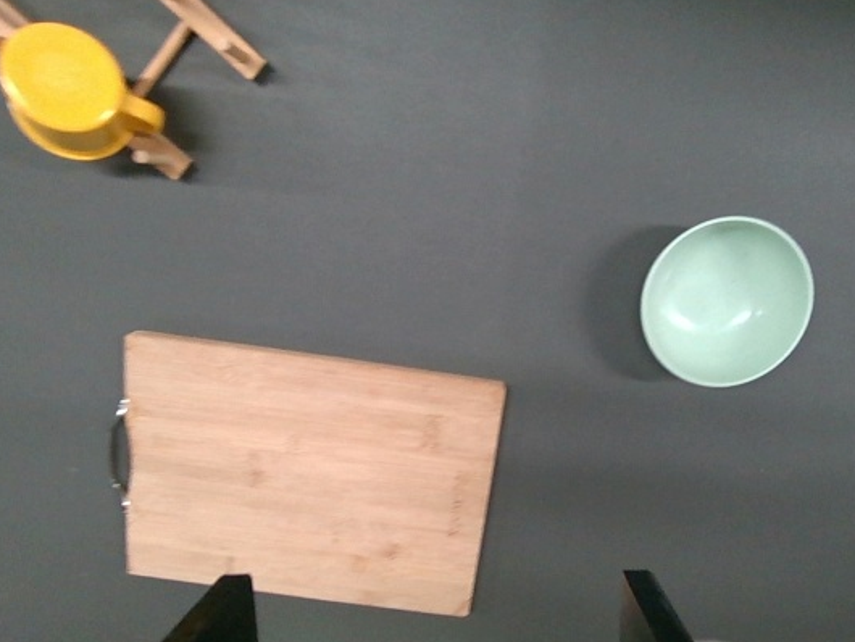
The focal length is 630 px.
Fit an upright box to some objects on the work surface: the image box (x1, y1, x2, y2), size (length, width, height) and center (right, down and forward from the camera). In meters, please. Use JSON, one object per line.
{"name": "light green bowl", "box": [640, 216, 813, 387], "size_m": [0.133, 0.124, 0.049], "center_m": [0.240, -0.015, 0.500]}

